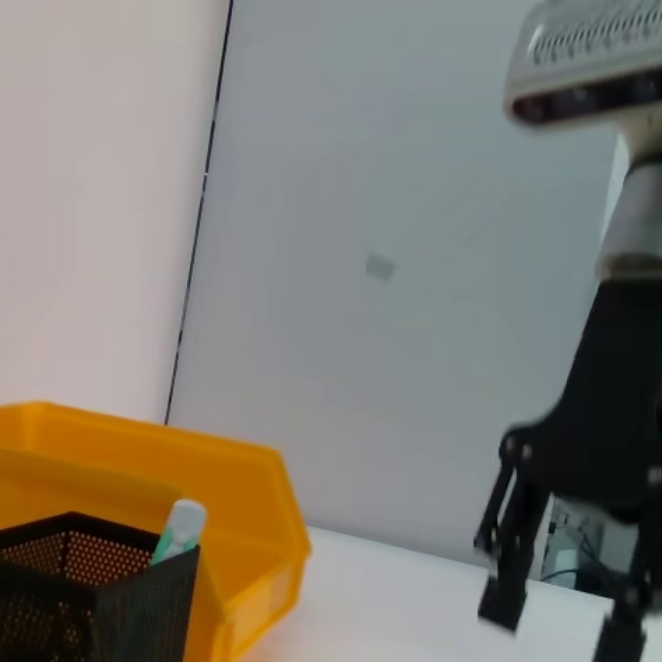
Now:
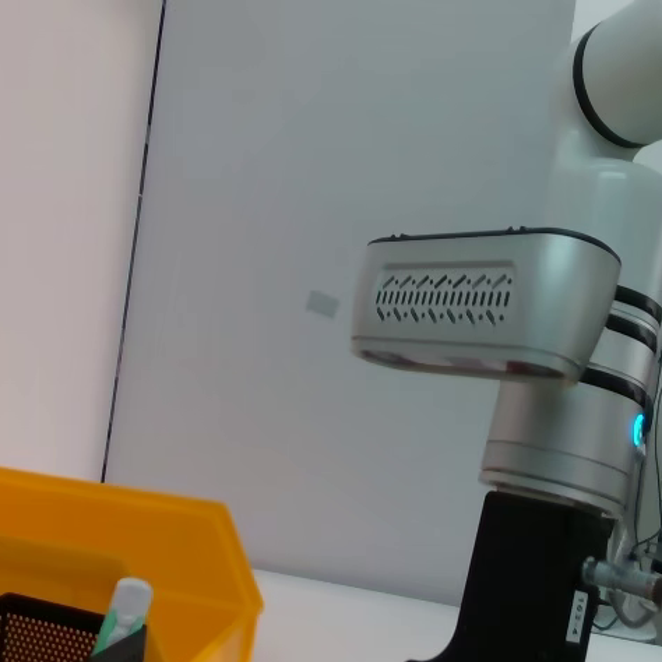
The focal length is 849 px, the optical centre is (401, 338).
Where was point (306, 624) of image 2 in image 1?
[353, 578]
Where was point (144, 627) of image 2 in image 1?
[197, 548]
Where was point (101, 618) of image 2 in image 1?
[157, 537]
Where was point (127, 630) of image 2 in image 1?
[181, 548]
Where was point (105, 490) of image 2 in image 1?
[167, 432]
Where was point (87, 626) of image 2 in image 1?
[144, 545]
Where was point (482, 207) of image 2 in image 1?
[544, 176]
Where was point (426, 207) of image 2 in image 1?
[487, 174]
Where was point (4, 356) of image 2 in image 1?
[75, 305]
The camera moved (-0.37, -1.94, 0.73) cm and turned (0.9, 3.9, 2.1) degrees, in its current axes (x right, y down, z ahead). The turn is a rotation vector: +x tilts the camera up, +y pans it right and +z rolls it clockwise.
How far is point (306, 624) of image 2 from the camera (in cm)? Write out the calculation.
In image 1: (353, 578)
Lens distortion: small
With the camera's turn undone = (353, 578) rotated by (-0.9, -3.9, -2.1) degrees = (304, 597)
Disparity in y = 597 - 624 = -27 px
Pixels from centre = 597 - 338 = 259 px
Depth = (focal length · move down - pixels from centre · move ahead) / disparity = (849 · (-1.94) - 259 · 0.73) / (-27) = (-1647.06 - 189.07) / (-27) = -1836.13 / (-27) = 68.0 cm
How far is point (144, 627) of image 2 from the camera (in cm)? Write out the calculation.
In image 1: (197, 548)
Lens distortion: small
With the camera's turn undone = (197, 548) rotated by (-0.9, -3.9, -2.1) degrees = (142, 575)
Disparity in y = 575 - 627 = -52 px
Pixels from centre = 575 - 338 = 237 px
Depth = (focal length · move down - pixels from centre · move ahead) / disparity = (849 · (-1.94) - 237 · 0.73) / (-52) = (-1647.06 - 173.01) / (-52) = -1820.07 / (-52) = 35.0 cm
